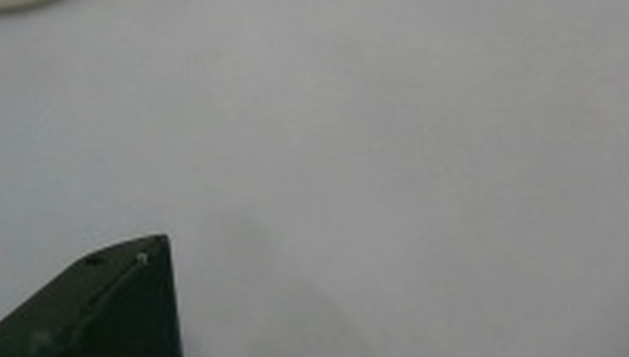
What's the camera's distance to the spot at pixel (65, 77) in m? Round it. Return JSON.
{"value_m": 0.15}
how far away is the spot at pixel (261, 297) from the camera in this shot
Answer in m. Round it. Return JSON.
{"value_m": 0.12}
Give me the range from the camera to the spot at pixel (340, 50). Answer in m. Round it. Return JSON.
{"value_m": 0.14}
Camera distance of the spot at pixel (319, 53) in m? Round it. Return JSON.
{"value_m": 0.14}
